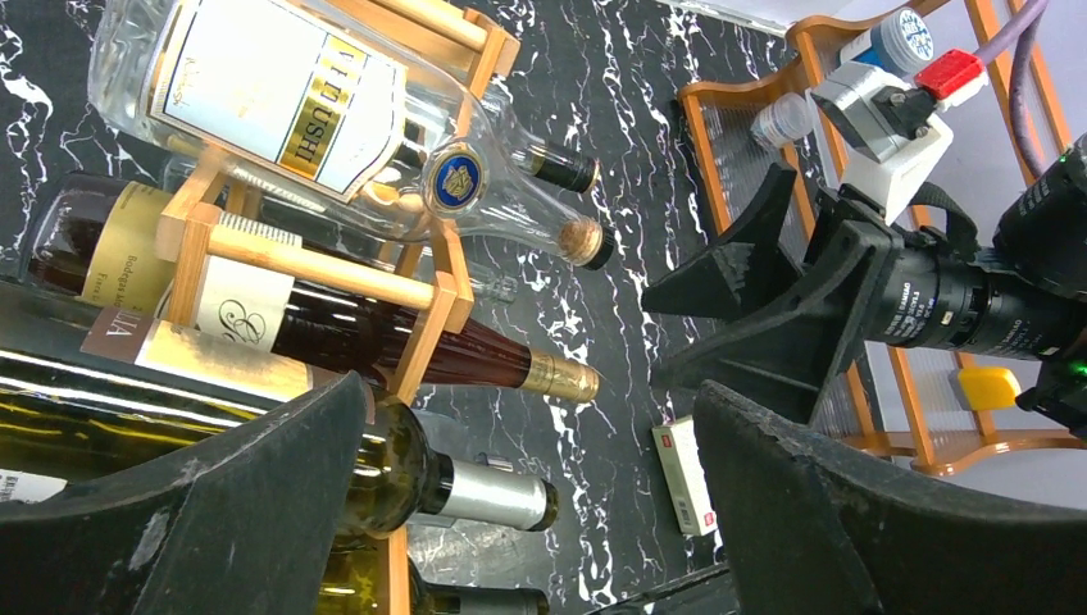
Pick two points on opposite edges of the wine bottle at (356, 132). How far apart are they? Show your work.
Actual size ≈ 7.9 cm
Opposite edges: (324, 210), (394, 44)
Size in pixels = √((394 - 324)² + (210 - 44)²) = 180 px
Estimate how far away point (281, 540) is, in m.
0.10
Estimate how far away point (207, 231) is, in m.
0.21
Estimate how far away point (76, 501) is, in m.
0.06
